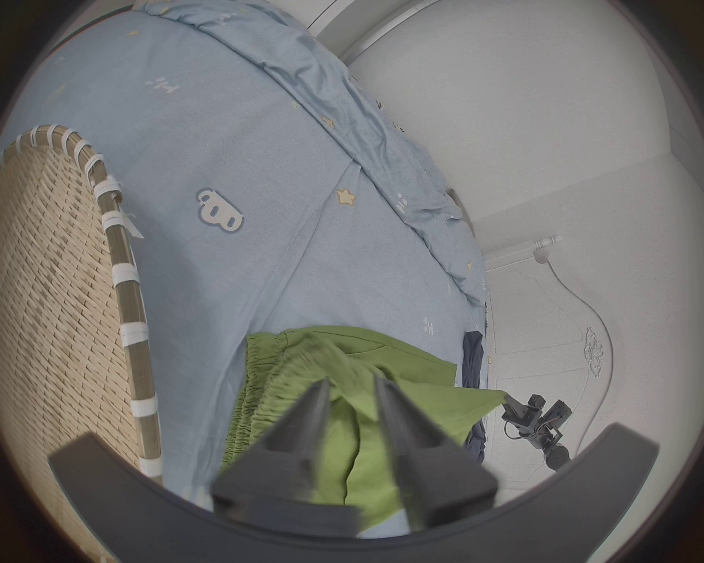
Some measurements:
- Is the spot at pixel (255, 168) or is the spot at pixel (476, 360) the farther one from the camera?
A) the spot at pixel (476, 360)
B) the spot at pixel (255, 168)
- A
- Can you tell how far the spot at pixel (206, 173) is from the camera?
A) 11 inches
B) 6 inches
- B
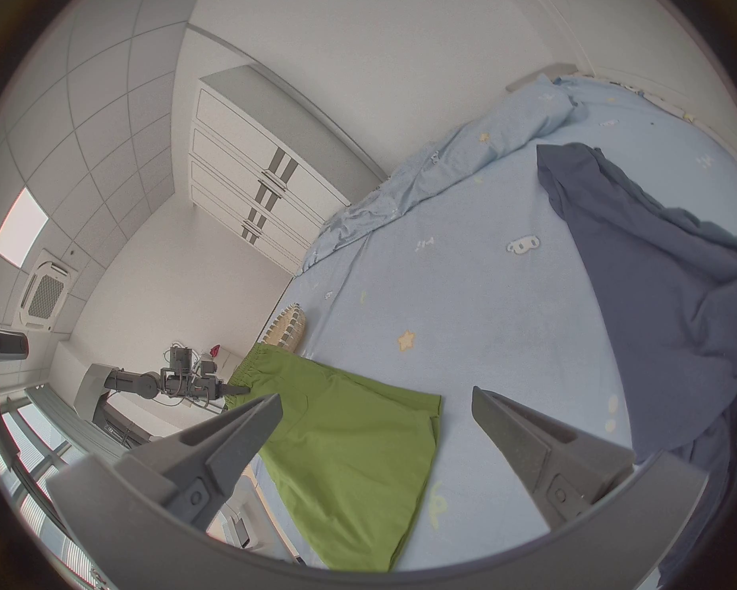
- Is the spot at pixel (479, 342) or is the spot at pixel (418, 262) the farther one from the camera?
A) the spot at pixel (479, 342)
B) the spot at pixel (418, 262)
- B
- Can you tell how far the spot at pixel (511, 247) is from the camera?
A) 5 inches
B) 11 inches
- B
